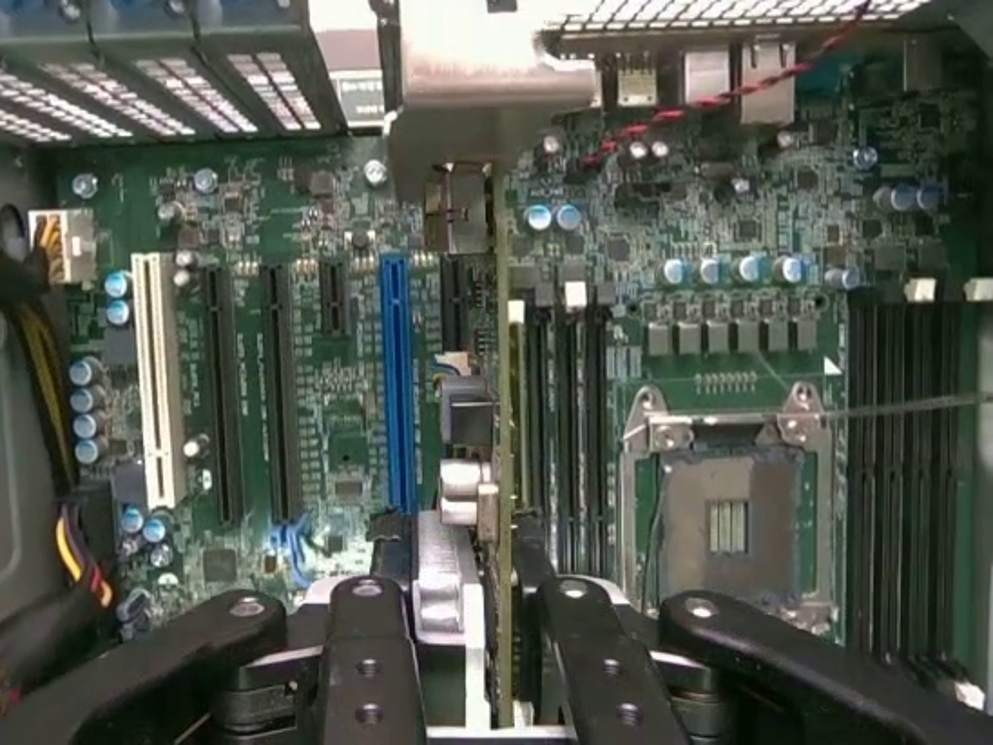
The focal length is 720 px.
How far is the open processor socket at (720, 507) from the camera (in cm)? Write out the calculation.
Real span ≈ 7.6 cm
Opposite edges: (618, 507), (830, 507)
Apparent span = 830 − 618 = 212 px
Distance = focal length × real span ÷ apparent span = 720 × 7.6 ÷ 212 = 25.8 cm
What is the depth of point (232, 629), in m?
0.094
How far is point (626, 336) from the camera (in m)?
0.248
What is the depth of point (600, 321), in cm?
23.7
